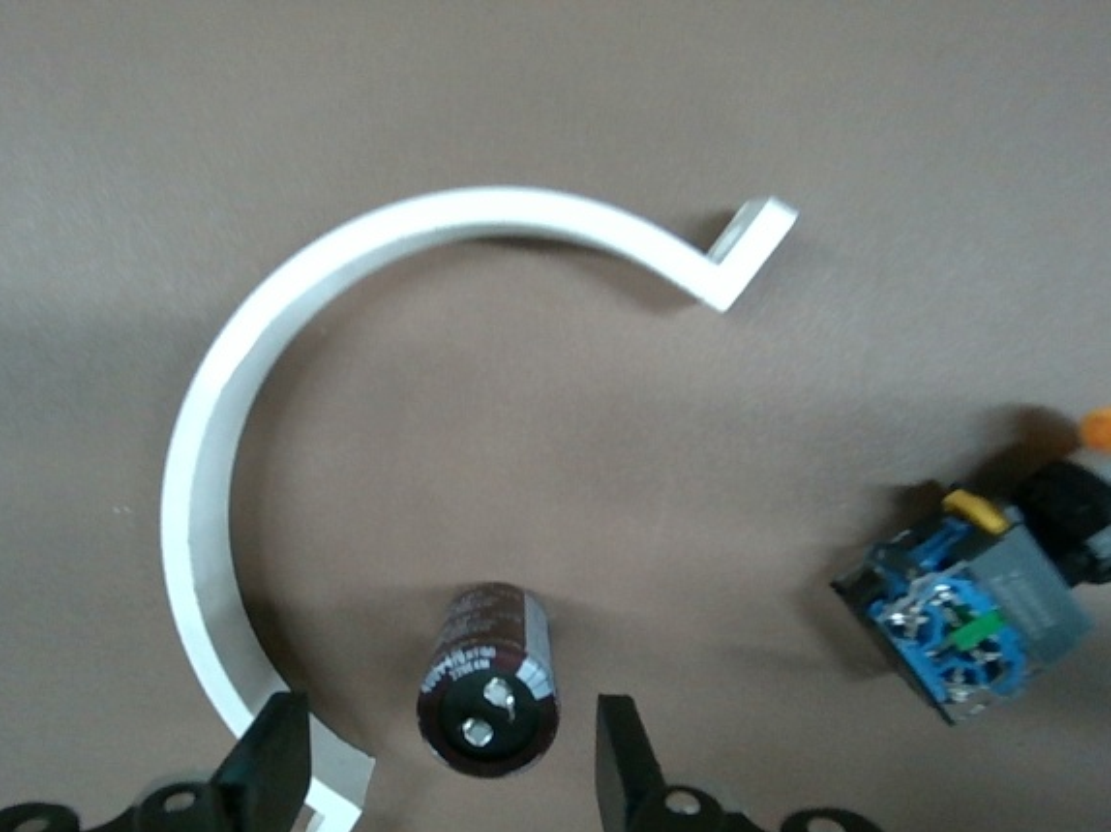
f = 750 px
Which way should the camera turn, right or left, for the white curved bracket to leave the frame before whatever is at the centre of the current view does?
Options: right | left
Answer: right
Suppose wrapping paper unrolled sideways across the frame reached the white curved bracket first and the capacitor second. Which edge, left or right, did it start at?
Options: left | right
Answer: left
